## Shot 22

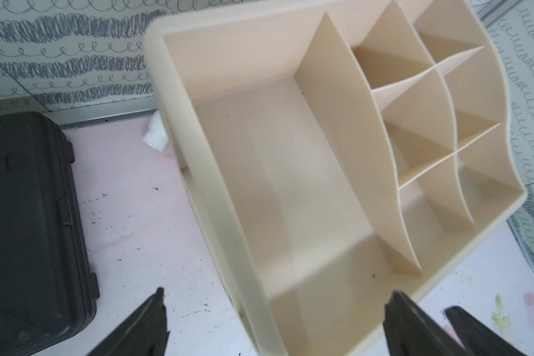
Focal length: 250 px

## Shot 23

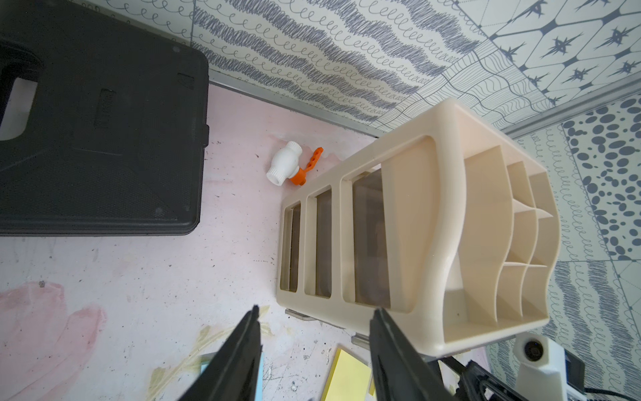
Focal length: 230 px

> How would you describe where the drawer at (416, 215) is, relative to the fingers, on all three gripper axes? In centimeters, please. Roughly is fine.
right: 7 centimetres, up: 0 centimetres, forward: 8 centimetres
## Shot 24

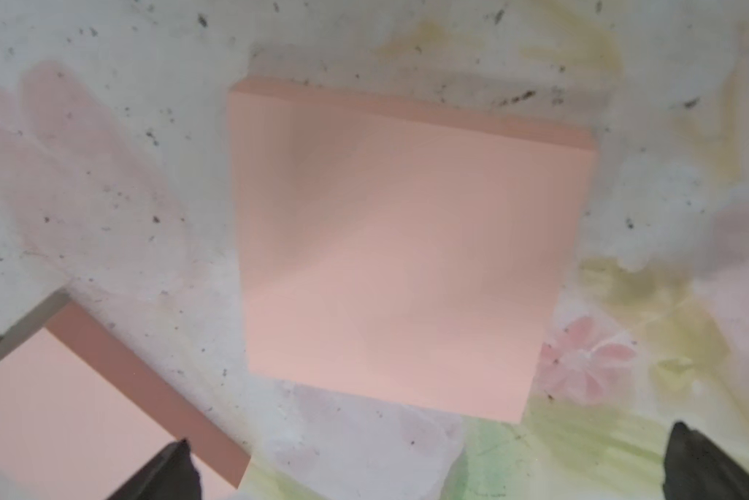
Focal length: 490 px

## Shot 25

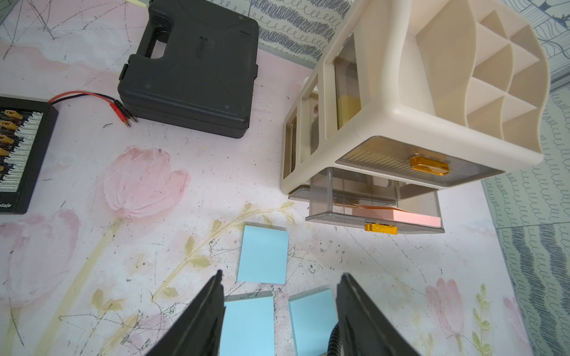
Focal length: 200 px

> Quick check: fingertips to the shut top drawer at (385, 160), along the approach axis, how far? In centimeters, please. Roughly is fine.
13 centimetres
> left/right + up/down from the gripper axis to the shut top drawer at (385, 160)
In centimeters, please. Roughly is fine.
right: 11 centimetres, up: 0 centimetres
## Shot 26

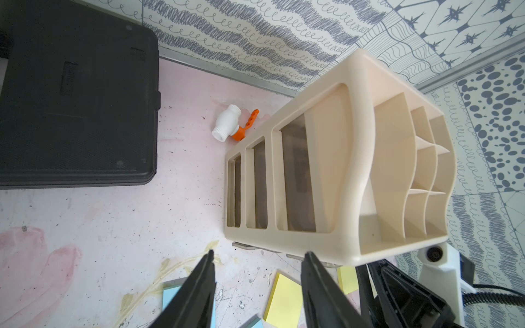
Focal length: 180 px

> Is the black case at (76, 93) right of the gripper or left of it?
left
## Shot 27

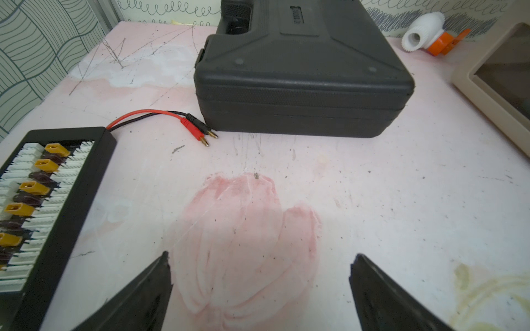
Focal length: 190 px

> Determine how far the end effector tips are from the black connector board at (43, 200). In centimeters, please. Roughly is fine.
16 centimetres
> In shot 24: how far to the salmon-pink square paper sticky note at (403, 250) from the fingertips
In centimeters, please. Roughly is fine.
4 centimetres
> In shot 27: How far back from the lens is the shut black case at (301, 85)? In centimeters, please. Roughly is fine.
15 centimetres
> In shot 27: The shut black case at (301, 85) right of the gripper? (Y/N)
Y
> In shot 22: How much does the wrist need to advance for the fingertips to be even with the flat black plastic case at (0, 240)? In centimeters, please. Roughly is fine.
12 centimetres
